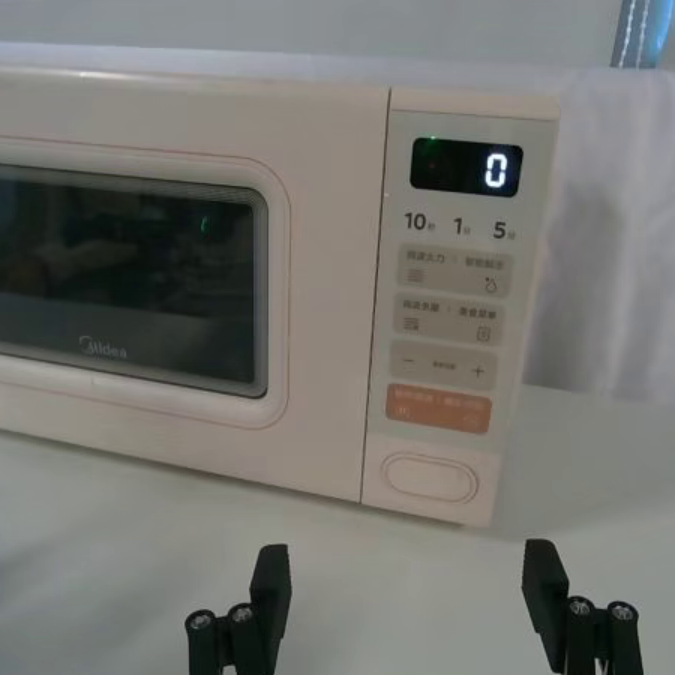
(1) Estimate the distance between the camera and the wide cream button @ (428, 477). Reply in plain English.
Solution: From the viewpoint of this photo, the wide cream button @ (428, 477) is 351 millimetres away.
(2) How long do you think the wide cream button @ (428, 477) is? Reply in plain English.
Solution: End to end, the wide cream button @ (428, 477) spans about 57 millimetres.
